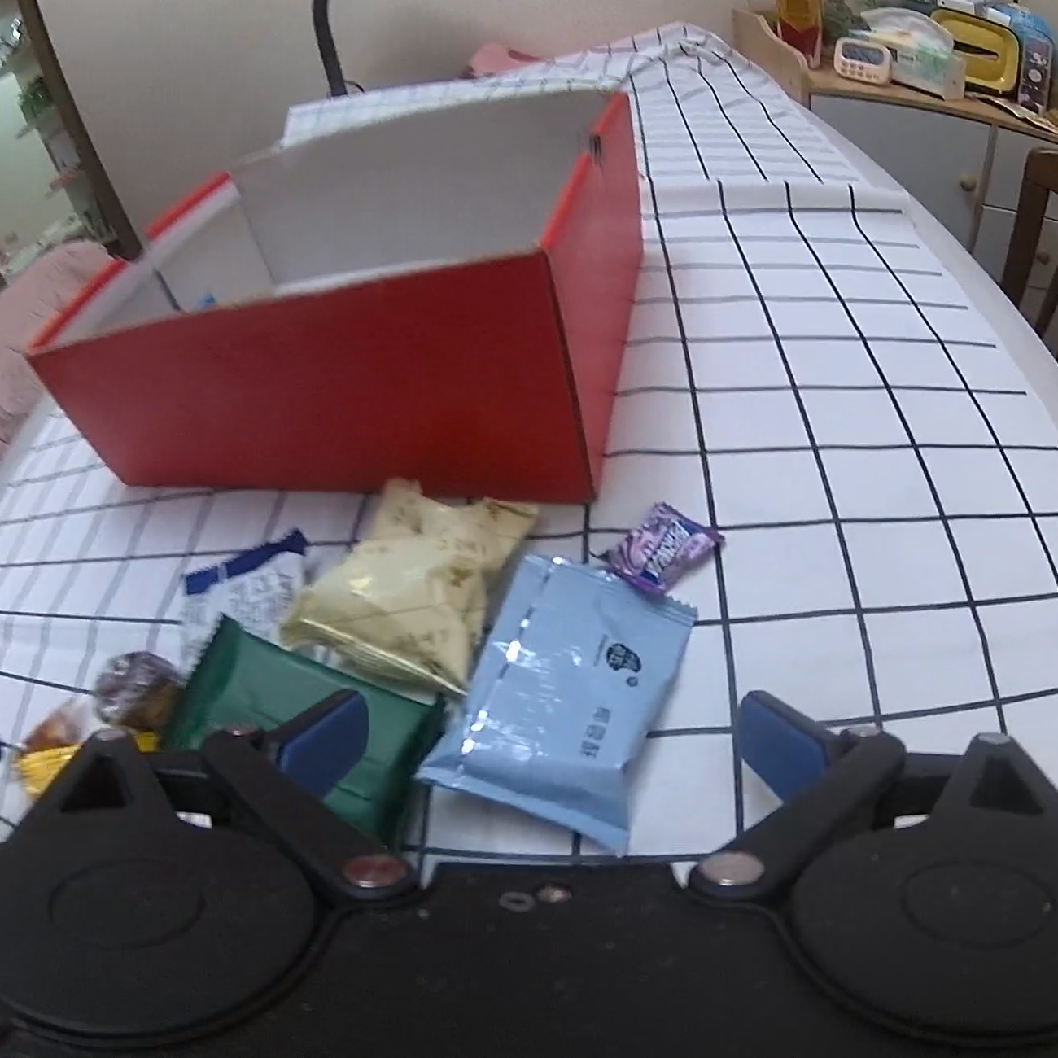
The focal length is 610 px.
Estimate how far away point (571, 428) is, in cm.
19.9
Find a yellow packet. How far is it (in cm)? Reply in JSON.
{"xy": [404, 608], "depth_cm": 18.2}
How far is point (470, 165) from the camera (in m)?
0.312
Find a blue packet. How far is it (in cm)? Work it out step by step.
Location: (579, 659)
Edges: (478, 662), (650, 726)
Apparent size = √((650 - 478)² + (726 - 662)²) = 184 px
Real size ≈ 5.4 cm
Depth = focal length · real size / apparent size = 610 · 5.4 / 184 = 17.9 cm
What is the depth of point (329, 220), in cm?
35.3
